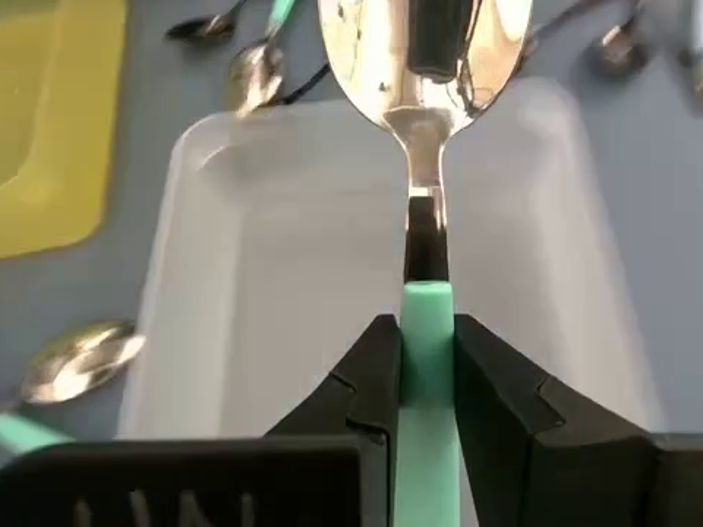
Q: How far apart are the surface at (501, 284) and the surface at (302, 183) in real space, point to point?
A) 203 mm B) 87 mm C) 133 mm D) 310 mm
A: C
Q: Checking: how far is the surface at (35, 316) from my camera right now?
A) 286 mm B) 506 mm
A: A
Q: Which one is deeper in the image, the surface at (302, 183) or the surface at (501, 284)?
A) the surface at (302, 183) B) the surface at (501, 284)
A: A
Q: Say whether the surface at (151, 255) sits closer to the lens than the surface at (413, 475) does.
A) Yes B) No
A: B
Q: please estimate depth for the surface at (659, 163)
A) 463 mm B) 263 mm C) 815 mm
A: B
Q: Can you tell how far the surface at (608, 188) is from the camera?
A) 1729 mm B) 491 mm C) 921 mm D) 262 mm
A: D
